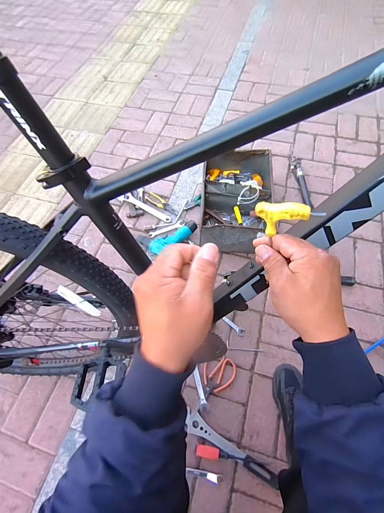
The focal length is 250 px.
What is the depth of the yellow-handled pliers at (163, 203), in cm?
115.7
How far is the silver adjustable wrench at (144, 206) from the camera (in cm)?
113.0
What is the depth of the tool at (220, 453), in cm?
72.0
